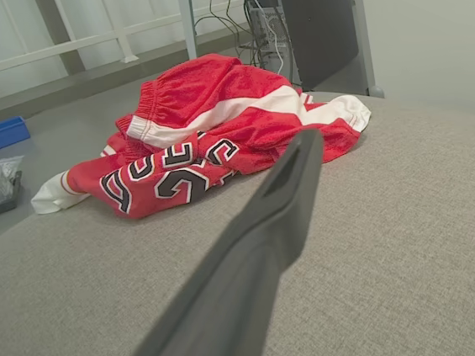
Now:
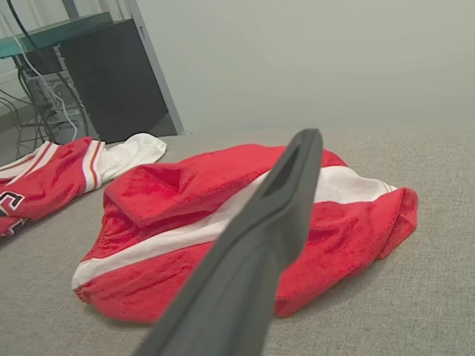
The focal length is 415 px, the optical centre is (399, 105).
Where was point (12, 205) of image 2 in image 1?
[226, 155]
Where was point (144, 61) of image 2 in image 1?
[342, 6]
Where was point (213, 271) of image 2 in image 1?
on the gripper
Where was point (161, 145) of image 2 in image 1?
[366, 112]
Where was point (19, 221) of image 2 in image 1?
[230, 173]
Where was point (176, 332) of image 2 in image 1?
on the gripper
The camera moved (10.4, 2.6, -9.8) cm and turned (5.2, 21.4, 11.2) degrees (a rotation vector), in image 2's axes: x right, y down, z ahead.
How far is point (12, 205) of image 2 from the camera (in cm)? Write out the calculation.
Match in image 1: (226, 155)
Lens distortion: too large to triangulate
Estimated depth ~ 40.4 cm
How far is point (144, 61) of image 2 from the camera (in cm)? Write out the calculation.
Match in image 1: (342, 6)
Lens distortion: small
Without the rotation = (342, 6) rotated by (-5.2, -21.4, -11.2) degrees = (153, 65)
Parallax in x = 153 - 144 = 9 px, too small to triangulate
Estimated depth ~ 181.7 cm
